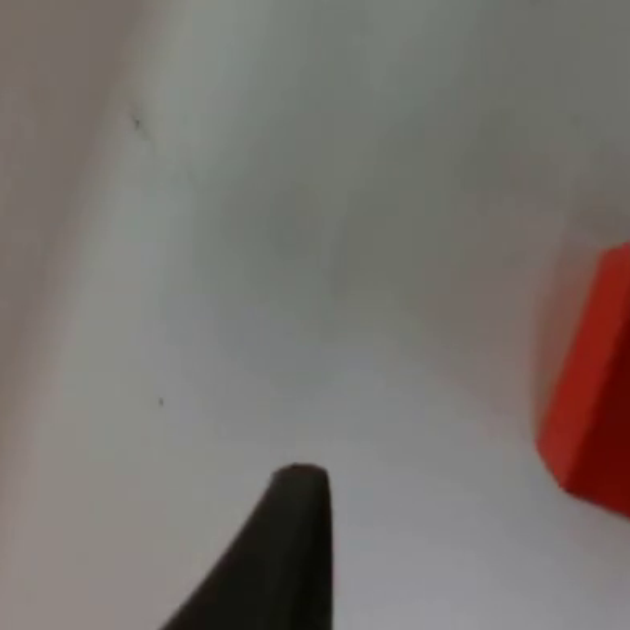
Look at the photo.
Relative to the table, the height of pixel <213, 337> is 0.0cm.
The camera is 22.5cm above the table.
